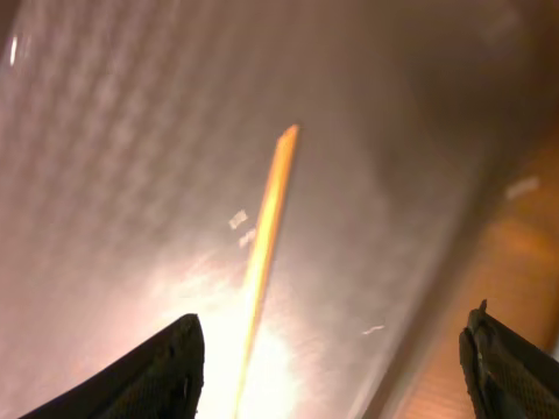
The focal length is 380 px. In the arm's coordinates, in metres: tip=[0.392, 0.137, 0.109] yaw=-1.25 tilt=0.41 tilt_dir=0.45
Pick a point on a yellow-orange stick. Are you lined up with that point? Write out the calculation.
Yellow-orange stick: at (261, 256)
Spot straight below the gripper: (338, 265)
Gap right in the image ≈ -0.043 m
Gap up in the image ≈ 0.005 m
Image right, in the arm's axes = (cos(yaw), sin(yaw)) = (cos(-1.25), sin(-1.25)) = (0.315, -0.949)
Image up, in the arm's axes = (-sin(yaw), cos(yaw)) = (0.949, 0.315)
Move = gap right × image right + gap up × image up = -0.043 × (0.315, -0.949) + 0.005 × (0.949, 0.315) = (-0.009, 0.042) m
New position = tip + move = (0.392, 0.137) + (-0.009, 0.042) = (0.383, 0.179) m
Length of the move = √((-0.009)² + 0.042²) = 0.043 m
Lined up (within 0.02 m)? 0.043 ≥ 0.02, so no
